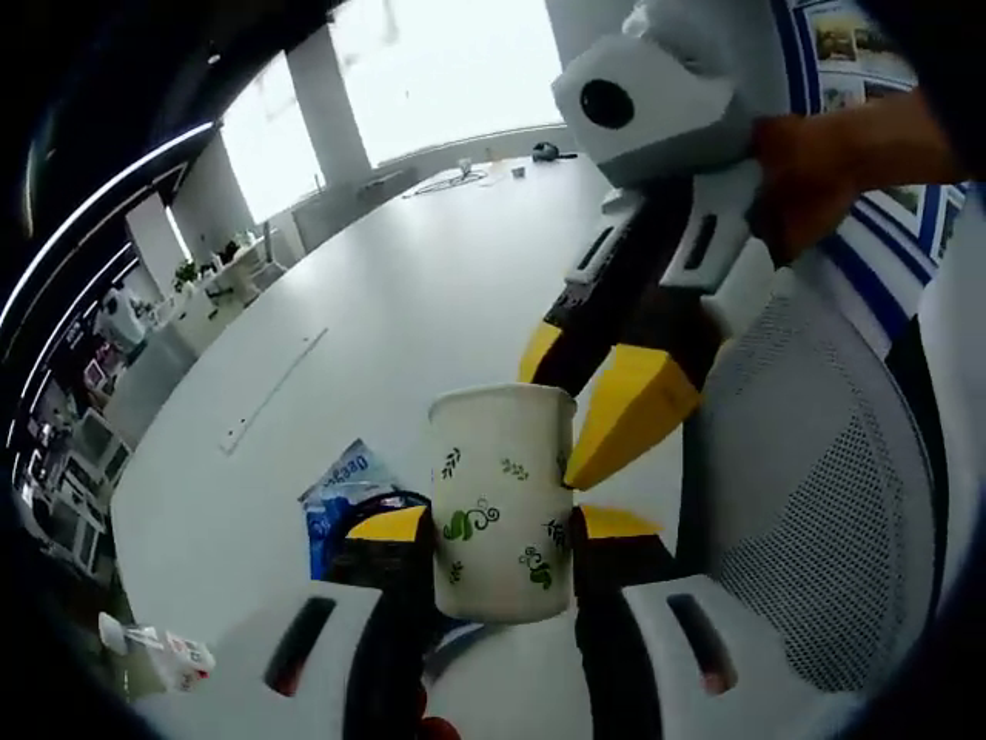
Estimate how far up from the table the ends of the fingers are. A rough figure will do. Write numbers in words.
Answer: thirteen centimetres
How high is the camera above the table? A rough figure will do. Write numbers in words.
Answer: twenty-five centimetres
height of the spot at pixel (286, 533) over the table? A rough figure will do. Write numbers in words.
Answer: zero centimetres
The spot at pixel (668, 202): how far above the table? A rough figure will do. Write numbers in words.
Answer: twenty-one centimetres
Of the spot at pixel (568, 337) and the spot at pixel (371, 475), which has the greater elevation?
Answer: the spot at pixel (568, 337)
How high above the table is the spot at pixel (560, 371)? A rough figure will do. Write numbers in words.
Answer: sixteen centimetres
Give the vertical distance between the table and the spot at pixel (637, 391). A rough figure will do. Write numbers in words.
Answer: eighteen centimetres
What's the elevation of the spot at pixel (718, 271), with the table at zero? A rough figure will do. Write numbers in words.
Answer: twenty centimetres
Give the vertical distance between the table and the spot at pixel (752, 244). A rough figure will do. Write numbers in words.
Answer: twenty-one centimetres
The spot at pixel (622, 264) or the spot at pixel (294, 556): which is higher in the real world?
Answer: the spot at pixel (622, 264)
